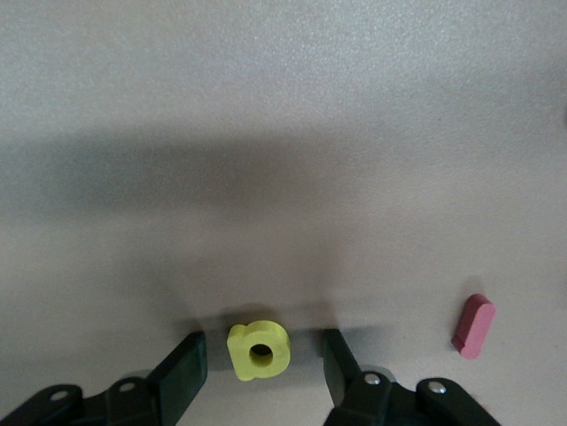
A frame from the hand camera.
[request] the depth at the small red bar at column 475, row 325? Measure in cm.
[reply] around 14.5 centimetres
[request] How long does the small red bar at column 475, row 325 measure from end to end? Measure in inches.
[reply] around 1.1 inches
